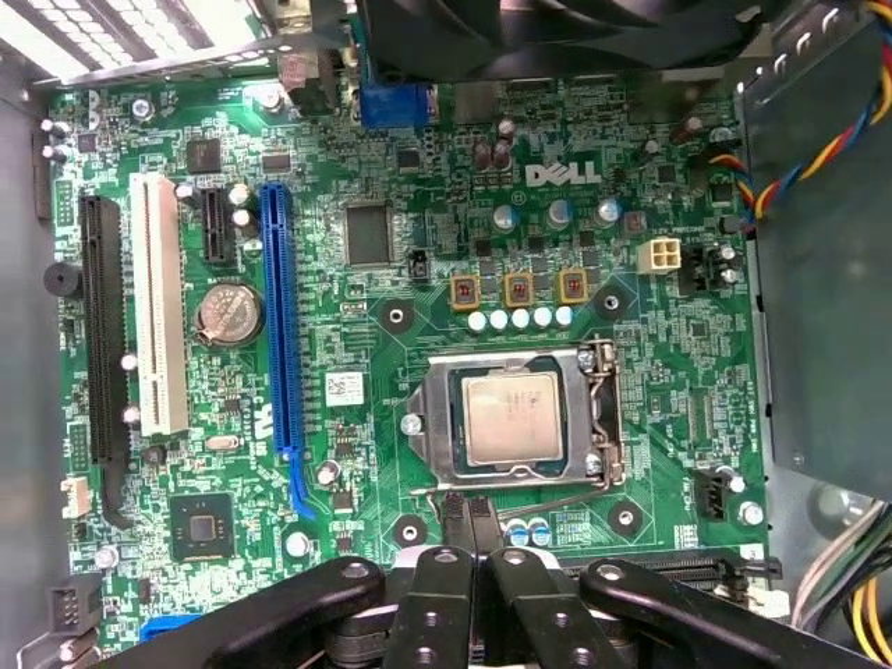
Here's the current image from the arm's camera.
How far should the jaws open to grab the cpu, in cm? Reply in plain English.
Around 3.3 centimetres, I'd say.
